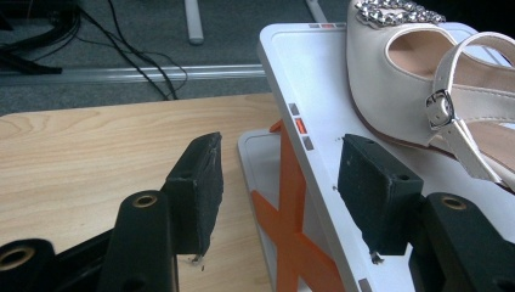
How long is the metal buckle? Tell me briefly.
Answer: I'd guess 1.6 centimeters.
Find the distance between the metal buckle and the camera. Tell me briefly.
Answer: Approximately 12.0 centimeters.
